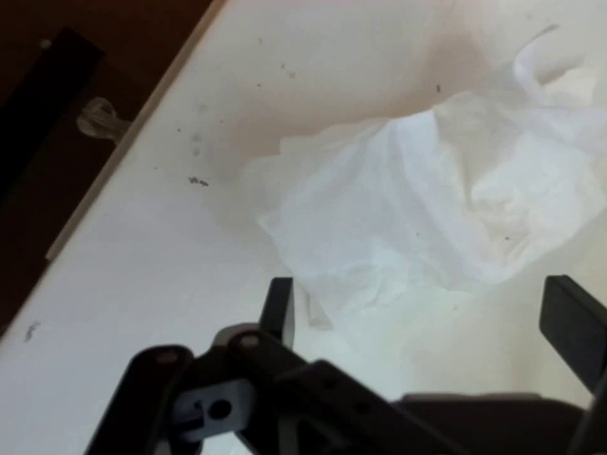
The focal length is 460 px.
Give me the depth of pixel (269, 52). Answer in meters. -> ~0.198 m.
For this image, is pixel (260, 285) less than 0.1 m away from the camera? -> No.
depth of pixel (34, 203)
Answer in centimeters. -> ~96.9 cm.
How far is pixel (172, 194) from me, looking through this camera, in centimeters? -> ~19.6 cm.
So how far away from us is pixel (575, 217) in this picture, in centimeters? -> ~25.0 cm.
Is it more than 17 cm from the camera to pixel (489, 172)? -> Yes.
